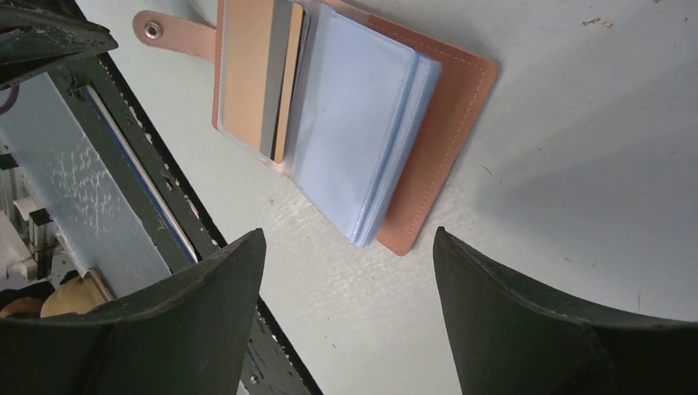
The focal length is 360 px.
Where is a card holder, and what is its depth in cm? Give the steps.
Location: (383, 213)
Edges: (326, 216), (401, 26)
Apparent size = √((401 - 326)² + (216 - 26)²) = 204 px
Real size ≈ 9.7 cm
Distance from the camera = focal length · real size / apparent size = 360 · 9.7 / 204 = 17.1 cm
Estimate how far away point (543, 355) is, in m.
0.06
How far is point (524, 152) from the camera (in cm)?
13.8
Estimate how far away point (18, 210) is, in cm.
75.5
